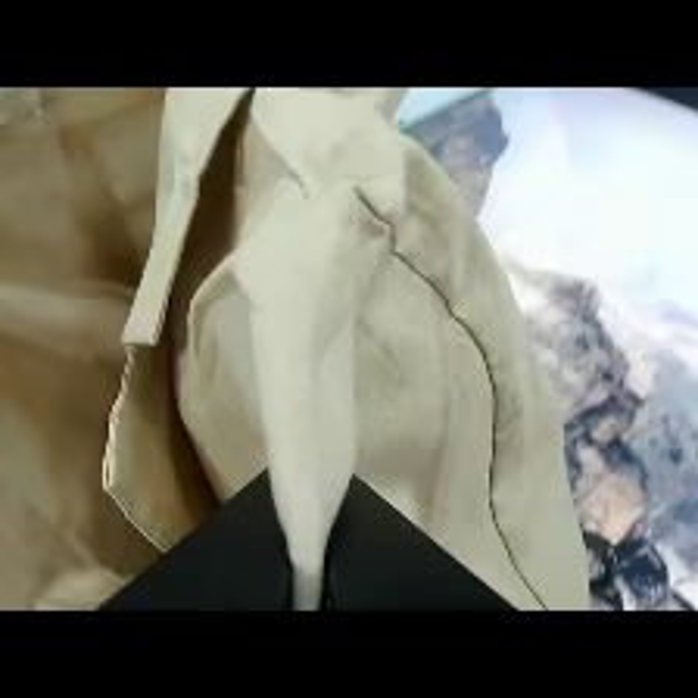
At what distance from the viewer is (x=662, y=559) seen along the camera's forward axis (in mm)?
514

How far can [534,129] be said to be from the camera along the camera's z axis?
0.761 meters

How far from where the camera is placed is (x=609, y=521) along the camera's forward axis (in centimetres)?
54.6

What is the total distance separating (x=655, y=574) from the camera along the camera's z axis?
50.8cm

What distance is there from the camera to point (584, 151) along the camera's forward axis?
76.1 centimetres

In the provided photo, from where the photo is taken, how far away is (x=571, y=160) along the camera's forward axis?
0.760 metres
